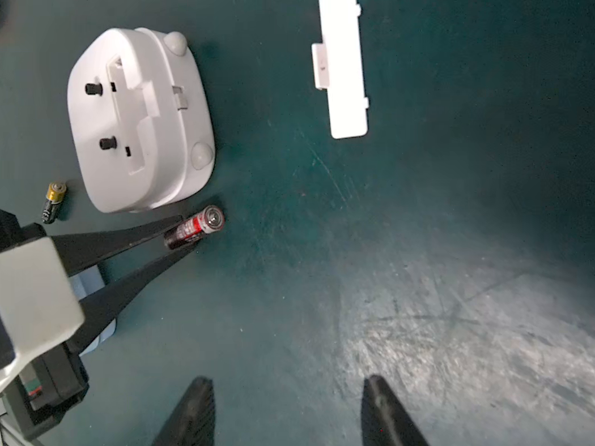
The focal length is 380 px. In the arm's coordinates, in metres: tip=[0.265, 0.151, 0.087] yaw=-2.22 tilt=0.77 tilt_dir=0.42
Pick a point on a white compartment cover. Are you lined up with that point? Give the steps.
White compartment cover: at (340, 58)
Spot straight below the gripper: (405, 300)
Gap right in the picture ≈ -0.030 m
Gap up in the picture ≈ 0.093 m
Picture right, in the arm's axes = (cos(yaw), sin(yaw)) = (cos(-2.22), sin(-2.22)) = (-0.605, -0.797)
Picture up, in the arm's axes = (-sin(yaw), cos(yaw)) = (0.797, -0.605)
Move = gap right × picture right + gap up × picture up = -0.030 × (-0.605, -0.797) + 0.093 × (0.797, -0.605) = (0.092, -0.032) m
Goal = tip + move = (0.265, 0.151) + (0.092, -0.032) = (0.357, 0.119) m
Length of the move = √(0.092² + (-0.032)²) = 0.097 m
Lined up (within 0.02 m)? 0.097 ≥ 0.02, so no
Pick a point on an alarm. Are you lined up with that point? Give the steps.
Alarm: at (136, 117)
Spot straight below the gripper: (405, 300)
Gap right in the picture ≈ -0.122 m
Gap up in the picture ≈ 0.070 m
Picture right, in the arm's axes = (cos(yaw), sin(yaw)) = (cos(-2.22), sin(-2.22)) = (-0.605, -0.797)
Picture up, in the arm's axes = (-sin(yaw), cos(yaw)) = (0.797, -0.605)
Move = gap right × picture right + gap up × picture up = -0.122 × (-0.605, -0.797) + 0.070 × (0.797, -0.605) = (0.130, 0.055) m
Goal = tip + move = (0.265, 0.151) + (0.130, 0.055) = (0.395, 0.206) m
Length of the move = √(0.130² + 0.055²) = 0.141 m
Lined up (within 0.02 m)? 0.141 ≥ 0.02, so no
